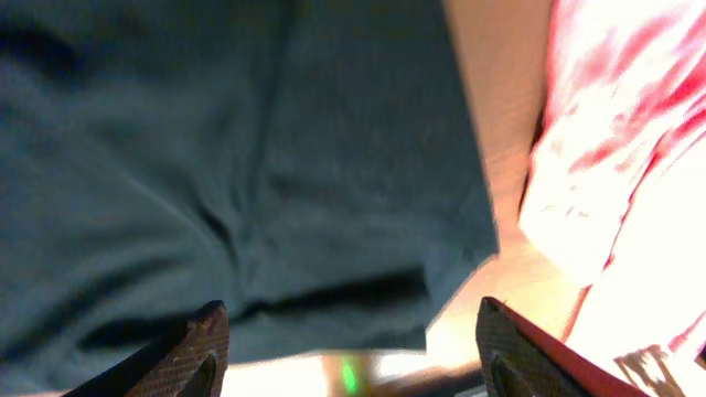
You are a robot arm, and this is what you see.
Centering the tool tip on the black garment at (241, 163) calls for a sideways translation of 6.1 centimeters to the left.
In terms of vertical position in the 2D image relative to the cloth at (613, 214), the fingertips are further down.
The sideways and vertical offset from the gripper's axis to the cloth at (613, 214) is 20.6 centimeters to the right and 5.7 centimeters down.
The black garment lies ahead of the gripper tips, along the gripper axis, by 11.7 centimeters.
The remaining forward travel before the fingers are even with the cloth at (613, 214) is 17.7 centimeters.
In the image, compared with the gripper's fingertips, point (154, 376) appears lower.
